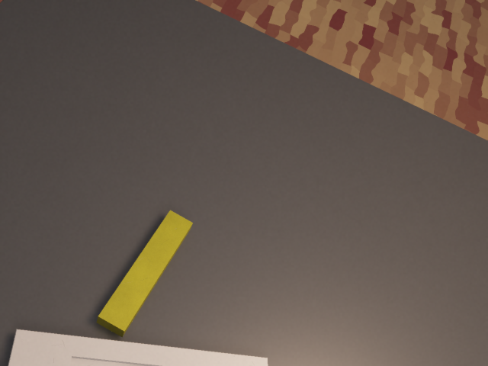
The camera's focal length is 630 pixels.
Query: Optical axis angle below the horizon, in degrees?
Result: 50°
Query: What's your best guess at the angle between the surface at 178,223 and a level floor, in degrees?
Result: 0°
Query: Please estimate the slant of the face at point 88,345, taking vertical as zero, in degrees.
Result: 90°
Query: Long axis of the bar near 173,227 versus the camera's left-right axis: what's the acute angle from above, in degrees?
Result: 66°
